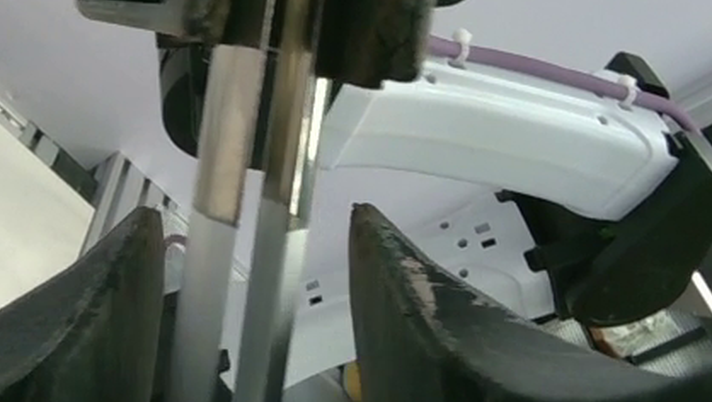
Camera-to-point at (489, 229) range (centimeters)? Roughly is fine.
Answer: About 44 cm
Report the depth value at the point at (540, 126). (in centimeters) Roughly is fine.
Answer: About 34 cm
How far apart, point to point, are the point at (540, 126) and the point at (72, 235) (centimeters)? Roughly is fine.
Answer: About 43 cm
Could you estimate how far the point at (72, 235) is from the camera (centimeters)? Roughly is fine.
Answer: About 61 cm
please estimate depth for the point at (414, 225)
(in centimeters) Roughly is fine.
Answer: About 80 cm
What is the Euclidean distance between the point at (414, 225) and the point at (149, 239) (centimeters)? Roughly is fine.
Answer: About 68 cm
What's the depth of the point at (149, 239) in this frame (centimeters)? Roughly is fine.
Answer: About 13 cm
